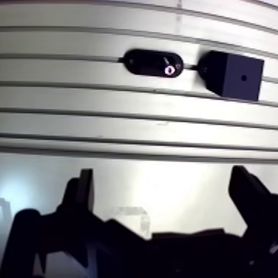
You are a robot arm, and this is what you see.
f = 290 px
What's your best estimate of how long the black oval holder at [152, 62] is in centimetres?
about 11.4 cm
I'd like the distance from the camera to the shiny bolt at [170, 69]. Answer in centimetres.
about 44.0 cm
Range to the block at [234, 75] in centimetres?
about 42.8 cm
